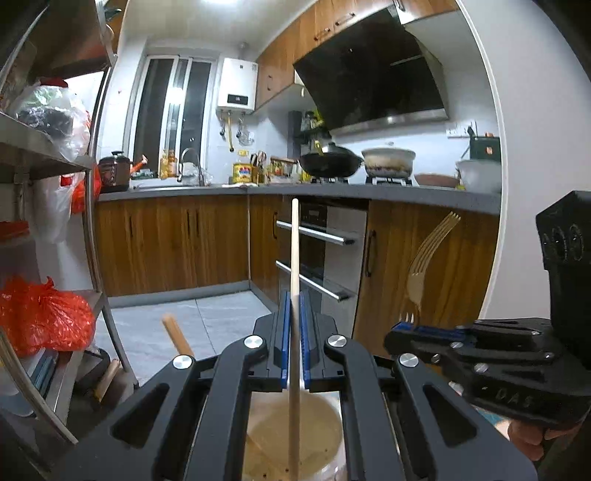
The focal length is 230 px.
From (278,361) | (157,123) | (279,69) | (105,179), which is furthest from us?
(157,123)

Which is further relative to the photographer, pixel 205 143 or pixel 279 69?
pixel 205 143

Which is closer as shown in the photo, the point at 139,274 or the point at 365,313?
the point at 365,313

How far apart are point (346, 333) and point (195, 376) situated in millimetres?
837

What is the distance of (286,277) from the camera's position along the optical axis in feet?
3.907

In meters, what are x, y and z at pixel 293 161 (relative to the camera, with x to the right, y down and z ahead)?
(0.009, -0.491, 1.328)

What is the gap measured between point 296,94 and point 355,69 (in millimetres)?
610

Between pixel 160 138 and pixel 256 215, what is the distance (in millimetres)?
1267

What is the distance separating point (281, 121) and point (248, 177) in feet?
2.029

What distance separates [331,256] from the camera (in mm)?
861

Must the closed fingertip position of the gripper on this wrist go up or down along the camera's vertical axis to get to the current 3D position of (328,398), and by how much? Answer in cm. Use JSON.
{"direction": "down", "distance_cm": 6.1}

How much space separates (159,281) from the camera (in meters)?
1.343

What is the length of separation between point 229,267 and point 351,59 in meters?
1.570

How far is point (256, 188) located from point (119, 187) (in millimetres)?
963

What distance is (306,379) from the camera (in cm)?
6.6

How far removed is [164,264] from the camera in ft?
4.408

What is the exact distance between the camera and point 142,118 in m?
1.526

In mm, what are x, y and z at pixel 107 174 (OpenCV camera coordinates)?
(-1215, -451, 1077)

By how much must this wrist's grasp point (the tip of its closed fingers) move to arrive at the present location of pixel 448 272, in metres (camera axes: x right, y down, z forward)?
(0.384, 0.037, 0.329)

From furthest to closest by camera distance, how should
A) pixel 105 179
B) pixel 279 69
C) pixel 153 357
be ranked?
pixel 279 69 → pixel 105 179 → pixel 153 357

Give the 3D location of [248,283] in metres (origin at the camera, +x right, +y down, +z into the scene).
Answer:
(-0.337, 0.307, 1.692)

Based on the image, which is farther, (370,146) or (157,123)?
(157,123)

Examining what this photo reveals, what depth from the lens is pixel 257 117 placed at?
1923mm

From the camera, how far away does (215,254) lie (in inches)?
59.82

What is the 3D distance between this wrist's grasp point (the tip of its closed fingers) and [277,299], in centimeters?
122.2

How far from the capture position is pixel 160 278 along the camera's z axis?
1344 mm

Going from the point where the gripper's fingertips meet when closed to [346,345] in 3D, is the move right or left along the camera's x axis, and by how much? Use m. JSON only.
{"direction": "right", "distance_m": 0.020}
